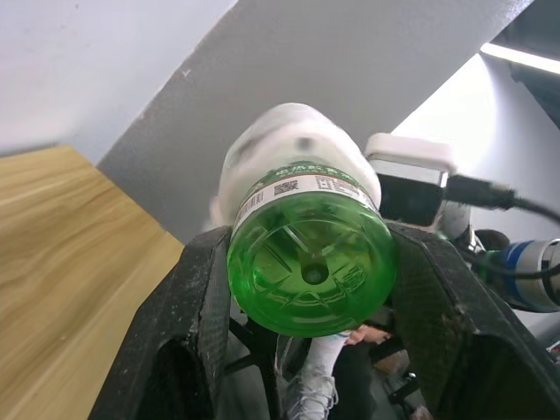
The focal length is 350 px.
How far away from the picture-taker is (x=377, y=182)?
0.123 m

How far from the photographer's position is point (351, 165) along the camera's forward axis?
4.52 inches

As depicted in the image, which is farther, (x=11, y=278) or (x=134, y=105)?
(x=134, y=105)

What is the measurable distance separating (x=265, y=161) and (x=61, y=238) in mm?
342

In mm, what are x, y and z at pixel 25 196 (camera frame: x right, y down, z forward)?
(-273, -14, 373)

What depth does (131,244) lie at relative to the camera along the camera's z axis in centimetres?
45.0

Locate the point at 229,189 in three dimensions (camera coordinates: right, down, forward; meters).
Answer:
(-0.017, -0.007, 0.120)

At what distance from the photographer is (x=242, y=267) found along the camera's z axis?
0.090 m

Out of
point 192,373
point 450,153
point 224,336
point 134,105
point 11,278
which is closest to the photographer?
point 192,373

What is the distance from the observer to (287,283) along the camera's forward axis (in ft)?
0.305

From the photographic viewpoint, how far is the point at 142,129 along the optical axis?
28.23 inches

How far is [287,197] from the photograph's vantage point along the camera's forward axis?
0.084 m

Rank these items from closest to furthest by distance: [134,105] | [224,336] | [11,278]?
[224,336]
[11,278]
[134,105]

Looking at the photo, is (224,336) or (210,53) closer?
(224,336)

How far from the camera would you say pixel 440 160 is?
0.534 feet

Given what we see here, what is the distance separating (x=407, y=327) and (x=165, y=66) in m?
0.644

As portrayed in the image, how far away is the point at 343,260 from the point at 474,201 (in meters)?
0.110

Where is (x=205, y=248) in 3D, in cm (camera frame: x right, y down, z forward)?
(-1.8, 0.9, 8.4)

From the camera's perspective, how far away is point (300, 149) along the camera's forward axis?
0.375 ft

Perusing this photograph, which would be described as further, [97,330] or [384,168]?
[97,330]

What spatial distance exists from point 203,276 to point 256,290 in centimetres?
2.5

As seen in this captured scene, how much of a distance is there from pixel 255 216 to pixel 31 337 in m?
0.281

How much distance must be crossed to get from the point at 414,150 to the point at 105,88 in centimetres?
46.7
